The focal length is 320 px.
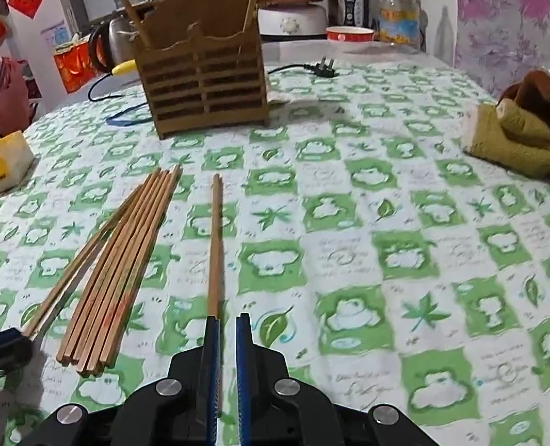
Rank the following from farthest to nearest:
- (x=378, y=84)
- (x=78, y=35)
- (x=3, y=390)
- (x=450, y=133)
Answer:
(x=78, y=35), (x=378, y=84), (x=450, y=133), (x=3, y=390)

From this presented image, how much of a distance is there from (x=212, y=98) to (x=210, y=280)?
239 mm

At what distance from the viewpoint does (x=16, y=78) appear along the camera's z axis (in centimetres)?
133.8

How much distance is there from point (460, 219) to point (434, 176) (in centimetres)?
5.8

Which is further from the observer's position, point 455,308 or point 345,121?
point 345,121

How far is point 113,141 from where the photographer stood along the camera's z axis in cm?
38.4

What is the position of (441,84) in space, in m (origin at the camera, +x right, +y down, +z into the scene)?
(0.308, -0.251, 0.477)

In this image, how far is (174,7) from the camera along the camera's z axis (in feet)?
1.030

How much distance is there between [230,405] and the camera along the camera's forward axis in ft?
0.458

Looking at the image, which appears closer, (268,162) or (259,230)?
(259,230)

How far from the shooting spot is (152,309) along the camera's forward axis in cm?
18.7

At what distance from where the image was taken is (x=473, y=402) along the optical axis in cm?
12.5

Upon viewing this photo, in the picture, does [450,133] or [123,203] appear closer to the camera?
[123,203]

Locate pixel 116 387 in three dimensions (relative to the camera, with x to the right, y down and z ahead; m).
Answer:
(-0.087, 0.093, 0.145)

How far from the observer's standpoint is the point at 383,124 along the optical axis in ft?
1.157

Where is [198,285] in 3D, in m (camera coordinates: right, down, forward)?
(-0.050, 0.041, 0.200)

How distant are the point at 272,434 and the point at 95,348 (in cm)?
14.9

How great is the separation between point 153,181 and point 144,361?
190 millimetres

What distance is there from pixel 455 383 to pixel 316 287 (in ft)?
0.343

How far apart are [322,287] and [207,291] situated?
2.86 inches

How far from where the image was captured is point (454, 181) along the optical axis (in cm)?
26.5

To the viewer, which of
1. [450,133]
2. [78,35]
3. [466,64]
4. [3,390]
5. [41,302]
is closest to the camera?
[3,390]

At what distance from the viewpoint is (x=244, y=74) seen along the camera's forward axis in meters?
0.332
